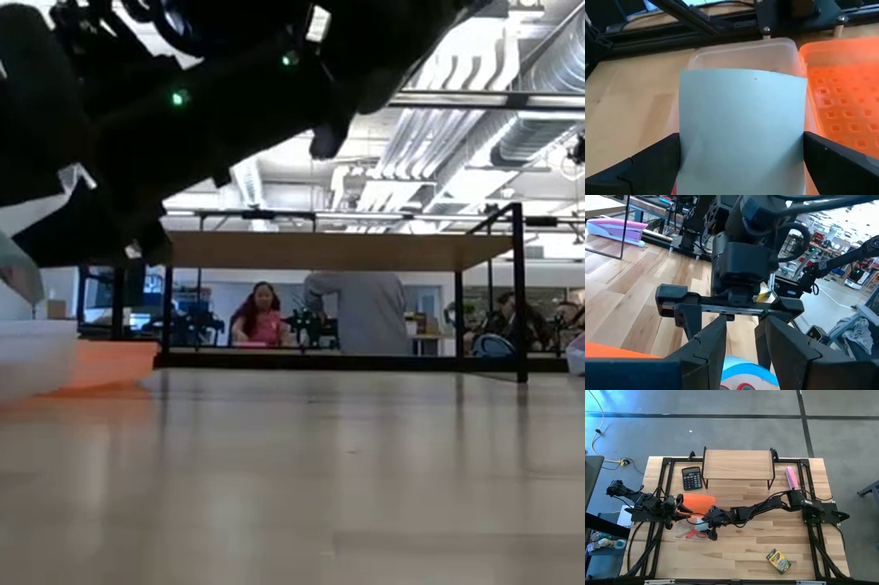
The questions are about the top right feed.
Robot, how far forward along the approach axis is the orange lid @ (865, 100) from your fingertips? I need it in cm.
9.3 cm along the approach axis.
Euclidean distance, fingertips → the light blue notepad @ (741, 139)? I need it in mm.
It measures 25 mm.
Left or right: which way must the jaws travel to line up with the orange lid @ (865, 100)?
Right, judging by the image.
